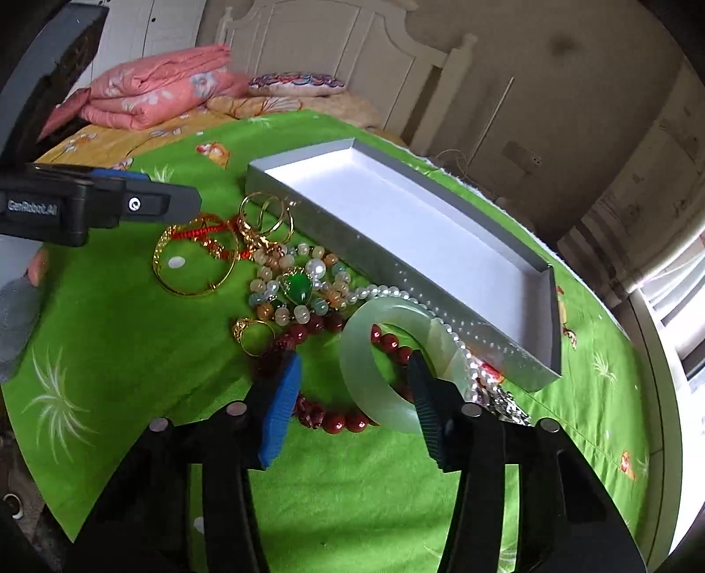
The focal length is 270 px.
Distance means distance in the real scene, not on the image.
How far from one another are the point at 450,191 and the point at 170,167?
12.14 inches

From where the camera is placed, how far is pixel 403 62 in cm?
76.4

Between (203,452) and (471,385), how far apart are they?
139 mm

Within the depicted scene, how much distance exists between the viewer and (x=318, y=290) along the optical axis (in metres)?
0.171

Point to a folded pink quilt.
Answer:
[154, 93]

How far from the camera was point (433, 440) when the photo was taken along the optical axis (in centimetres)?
7.5

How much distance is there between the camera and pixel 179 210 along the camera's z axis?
0.344 feet

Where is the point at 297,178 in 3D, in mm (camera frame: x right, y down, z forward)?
(-57, -112, 250)

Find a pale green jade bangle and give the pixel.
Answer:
(379, 384)

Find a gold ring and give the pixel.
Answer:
(254, 337)

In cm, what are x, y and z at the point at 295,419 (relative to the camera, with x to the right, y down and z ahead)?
(-2.9, 6.3, 12.0)

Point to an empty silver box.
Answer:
(410,229)

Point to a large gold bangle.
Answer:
(194,260)

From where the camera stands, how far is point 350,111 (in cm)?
82.3

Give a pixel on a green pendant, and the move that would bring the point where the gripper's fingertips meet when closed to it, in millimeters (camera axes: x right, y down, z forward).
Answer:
(298, 287), offset (-35, -39, 31)

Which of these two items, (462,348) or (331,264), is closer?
(462,348)

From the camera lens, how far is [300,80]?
0.715 meters

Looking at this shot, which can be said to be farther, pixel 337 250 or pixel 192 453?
pixel 337 250

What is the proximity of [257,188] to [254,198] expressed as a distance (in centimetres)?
1.1

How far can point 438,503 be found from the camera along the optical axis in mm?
106

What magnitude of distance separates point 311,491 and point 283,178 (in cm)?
24.6

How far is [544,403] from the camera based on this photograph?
16.6 cm

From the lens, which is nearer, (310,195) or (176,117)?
(310,195)
